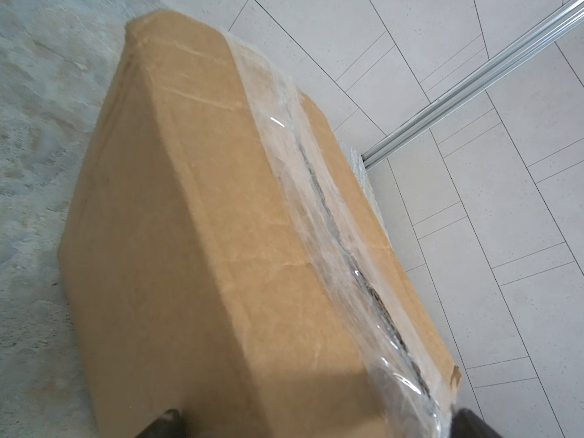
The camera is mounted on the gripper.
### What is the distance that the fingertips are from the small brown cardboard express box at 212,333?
approx. 45 millimetres

